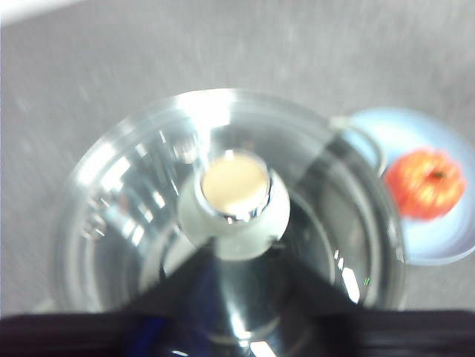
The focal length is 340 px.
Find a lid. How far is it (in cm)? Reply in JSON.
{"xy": [241, 171], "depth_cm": 19.2}
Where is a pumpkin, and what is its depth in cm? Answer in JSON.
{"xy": [426, 182], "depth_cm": 35.4}
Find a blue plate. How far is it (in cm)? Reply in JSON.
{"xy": [444, 239], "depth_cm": 37.9}
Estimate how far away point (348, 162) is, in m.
0.274
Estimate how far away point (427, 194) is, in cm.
35.0
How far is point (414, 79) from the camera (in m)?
0.509
